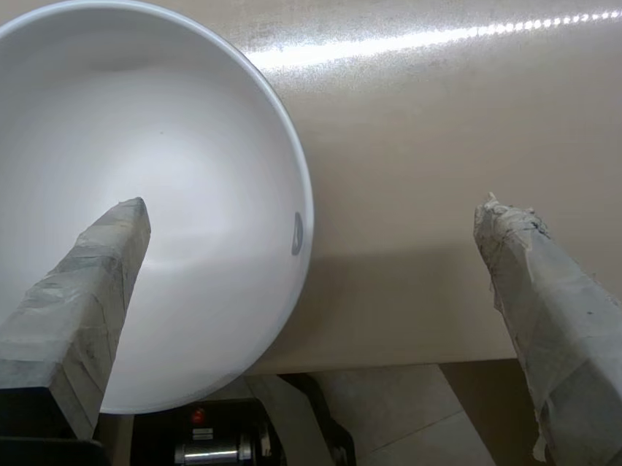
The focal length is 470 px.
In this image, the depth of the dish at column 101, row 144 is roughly 16.2cm.
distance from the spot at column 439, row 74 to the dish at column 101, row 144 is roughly 12.6cm
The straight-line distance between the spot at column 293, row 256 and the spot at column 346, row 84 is 8.0cm.
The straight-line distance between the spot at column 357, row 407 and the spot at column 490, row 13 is 112.2cm.
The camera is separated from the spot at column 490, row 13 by 17.7cm.
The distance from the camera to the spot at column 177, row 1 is 17.8cm.
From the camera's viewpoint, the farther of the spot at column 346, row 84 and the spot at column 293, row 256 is the spot at column 346, row 84.
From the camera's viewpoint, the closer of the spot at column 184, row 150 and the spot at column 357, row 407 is the spot at column 184, row 150.
